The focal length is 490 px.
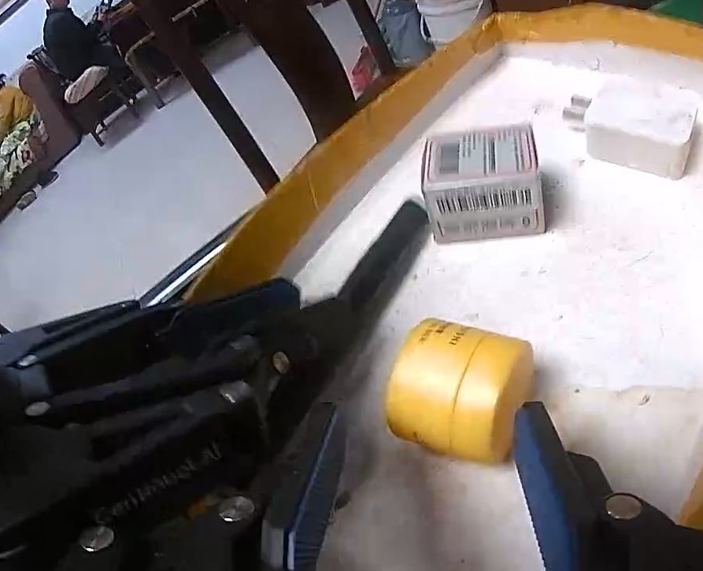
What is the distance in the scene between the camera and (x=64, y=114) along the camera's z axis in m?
3.27

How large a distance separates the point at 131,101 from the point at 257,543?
3955 millimetres

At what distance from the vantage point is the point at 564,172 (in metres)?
0.20

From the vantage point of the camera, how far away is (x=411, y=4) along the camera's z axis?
173.2cm

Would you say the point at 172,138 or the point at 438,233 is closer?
the point at 438,233

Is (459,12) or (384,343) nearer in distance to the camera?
(384,343)

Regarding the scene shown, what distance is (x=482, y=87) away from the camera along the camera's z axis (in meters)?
0.26

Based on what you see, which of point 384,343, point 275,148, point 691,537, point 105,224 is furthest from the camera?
point 105,224

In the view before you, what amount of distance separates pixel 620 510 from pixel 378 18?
2.14m

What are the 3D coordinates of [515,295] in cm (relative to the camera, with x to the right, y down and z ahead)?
(6.1, 0.4, 17.5)

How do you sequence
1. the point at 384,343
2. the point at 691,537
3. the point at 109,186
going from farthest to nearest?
1. the point at 109,186
2. the point at 384,343
3. the point at 691,537

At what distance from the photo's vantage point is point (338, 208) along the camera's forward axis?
0.23 metres

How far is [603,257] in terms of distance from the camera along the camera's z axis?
169 millimetres

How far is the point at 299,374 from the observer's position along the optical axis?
152 millimetres

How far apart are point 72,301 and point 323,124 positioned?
1768 millimetres

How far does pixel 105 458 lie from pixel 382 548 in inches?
3.63

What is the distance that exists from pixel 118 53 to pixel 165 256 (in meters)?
2.15

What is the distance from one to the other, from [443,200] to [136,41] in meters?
3.67

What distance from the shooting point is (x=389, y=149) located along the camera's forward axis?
0.780 feet

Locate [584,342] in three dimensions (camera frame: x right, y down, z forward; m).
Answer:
(0.080, 0.020, 0.152)

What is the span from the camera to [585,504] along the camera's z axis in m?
0.07

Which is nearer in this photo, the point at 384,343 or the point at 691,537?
the point at 691,537

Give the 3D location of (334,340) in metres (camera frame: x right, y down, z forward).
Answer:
(-0.006, 0.019, 0.165)
